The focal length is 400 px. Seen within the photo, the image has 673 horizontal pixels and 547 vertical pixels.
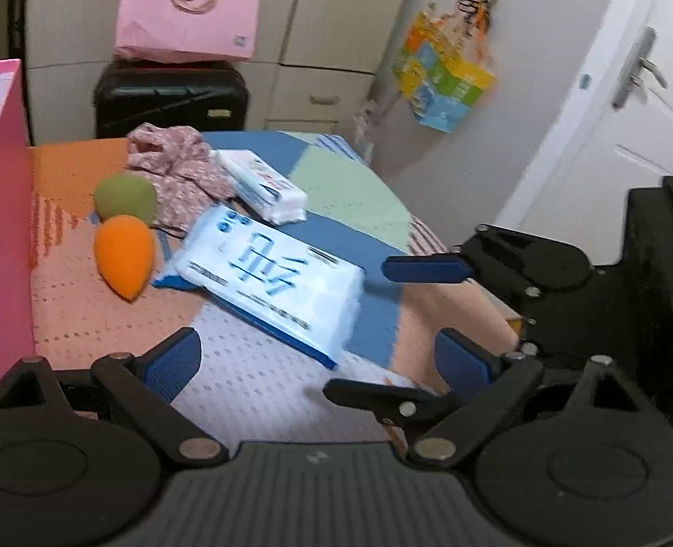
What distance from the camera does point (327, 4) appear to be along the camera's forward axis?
926mm

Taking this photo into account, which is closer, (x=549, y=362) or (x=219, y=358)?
(x=549, y=362)

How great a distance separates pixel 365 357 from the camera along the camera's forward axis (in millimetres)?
254

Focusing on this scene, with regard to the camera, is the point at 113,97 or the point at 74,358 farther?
the point at 113,97

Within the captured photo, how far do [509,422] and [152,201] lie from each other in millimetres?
257

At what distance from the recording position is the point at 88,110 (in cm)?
83.6

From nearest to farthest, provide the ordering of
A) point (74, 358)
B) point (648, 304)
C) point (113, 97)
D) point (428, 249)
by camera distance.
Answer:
point (648, 304)
point (74, 358)
point (428, 249)
point (113, 97)

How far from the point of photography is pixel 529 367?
0.09 m

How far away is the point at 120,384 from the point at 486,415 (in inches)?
3.17

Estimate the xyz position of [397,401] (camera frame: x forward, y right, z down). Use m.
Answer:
(0.175, 0.028, 0.058)

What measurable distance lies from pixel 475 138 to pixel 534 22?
0.32 m

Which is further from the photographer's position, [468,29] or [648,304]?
[468,29]

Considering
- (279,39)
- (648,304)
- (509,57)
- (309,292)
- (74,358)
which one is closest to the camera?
(648,304)

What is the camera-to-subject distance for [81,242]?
24.1cm

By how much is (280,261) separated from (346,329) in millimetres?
62

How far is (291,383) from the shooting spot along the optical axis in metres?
0.23

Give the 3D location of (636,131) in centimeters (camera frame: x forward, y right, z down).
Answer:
(79.2, 80.8, -35.0)

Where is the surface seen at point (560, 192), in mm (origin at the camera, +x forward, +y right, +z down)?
(868, 557, -187)

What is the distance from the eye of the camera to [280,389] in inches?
8.68

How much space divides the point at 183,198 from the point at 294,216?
0.09 m

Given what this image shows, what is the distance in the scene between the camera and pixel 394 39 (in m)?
1.09

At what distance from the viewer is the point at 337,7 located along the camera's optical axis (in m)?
0.95

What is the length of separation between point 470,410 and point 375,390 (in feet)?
0.36
